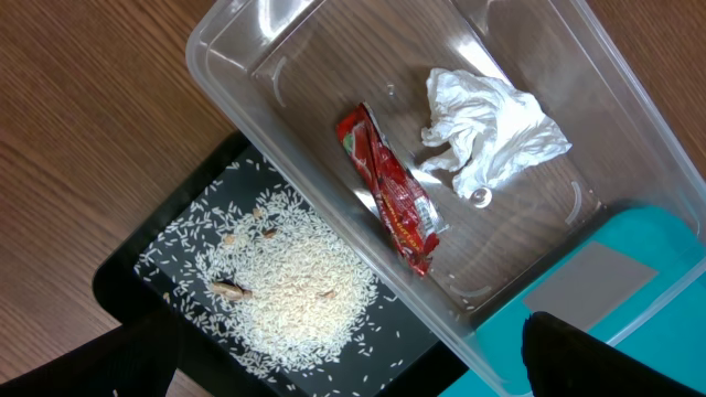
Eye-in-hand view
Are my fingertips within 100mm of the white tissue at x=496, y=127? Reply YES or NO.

NO.

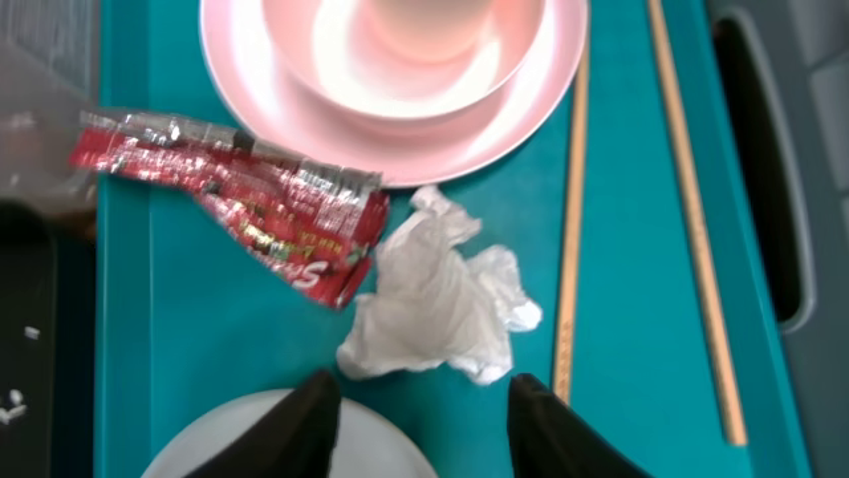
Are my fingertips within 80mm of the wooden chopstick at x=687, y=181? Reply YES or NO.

NO.

